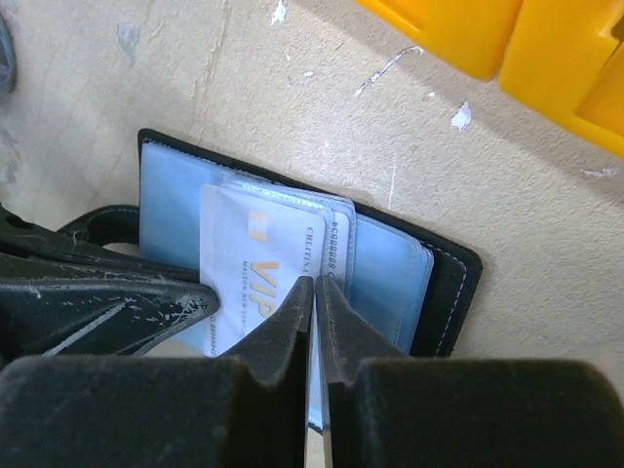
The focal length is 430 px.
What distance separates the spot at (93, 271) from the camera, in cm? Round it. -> 16 centimeters
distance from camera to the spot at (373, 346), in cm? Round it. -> 8 centimeters
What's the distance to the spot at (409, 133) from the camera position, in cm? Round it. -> 13 centimeters
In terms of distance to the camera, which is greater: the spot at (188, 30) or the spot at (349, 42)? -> the spot at (188, 30)
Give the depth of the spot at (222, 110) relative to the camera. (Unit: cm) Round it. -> 17 centimeters
